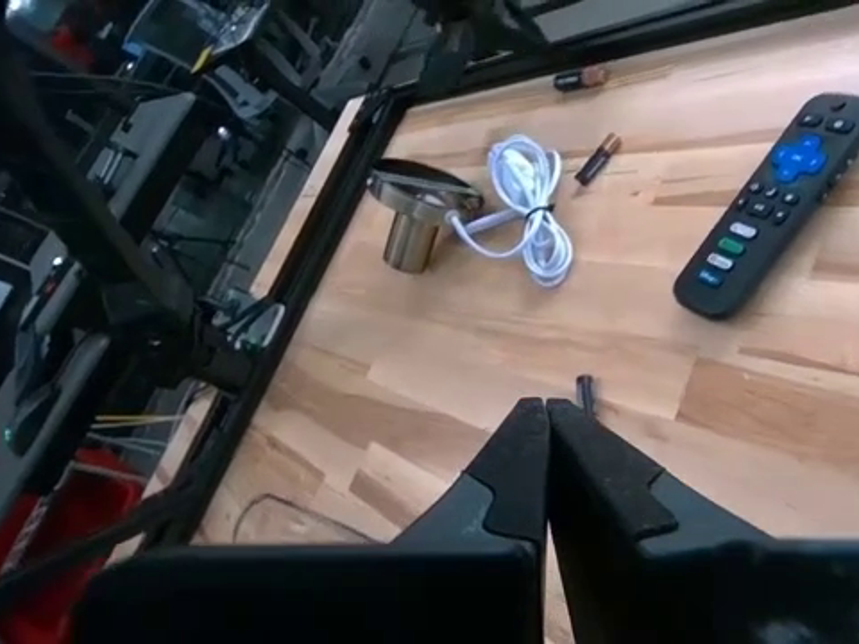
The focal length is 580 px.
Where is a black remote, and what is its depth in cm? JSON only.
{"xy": [813, 154], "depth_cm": 30.4}
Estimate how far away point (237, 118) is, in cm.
279.5
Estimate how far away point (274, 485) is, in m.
0.549
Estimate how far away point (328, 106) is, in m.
2.716
